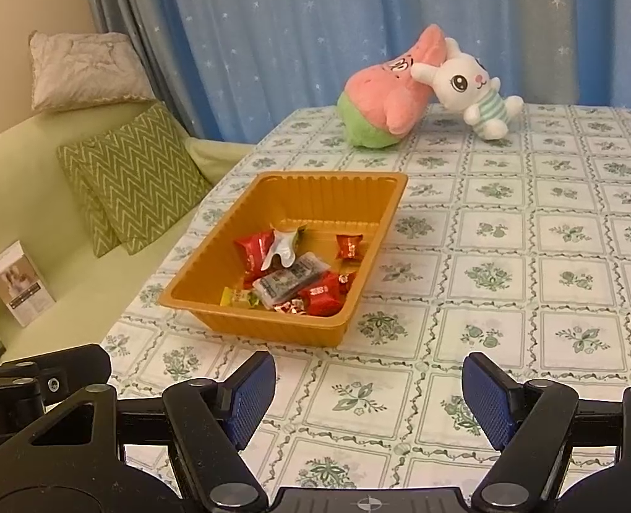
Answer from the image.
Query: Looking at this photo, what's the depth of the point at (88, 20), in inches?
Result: Maybe 59.9 inches.
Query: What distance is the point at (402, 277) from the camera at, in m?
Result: Somewhere near 0.519 meters.
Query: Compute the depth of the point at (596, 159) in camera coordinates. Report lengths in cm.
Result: Its depth is about 62.6 centimeters.
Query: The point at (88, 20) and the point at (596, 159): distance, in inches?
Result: Approximately 71.6 inches.
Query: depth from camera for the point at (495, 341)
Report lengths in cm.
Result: Its depth is about 41.4 centimeters.
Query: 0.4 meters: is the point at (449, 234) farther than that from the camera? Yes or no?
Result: Yes.
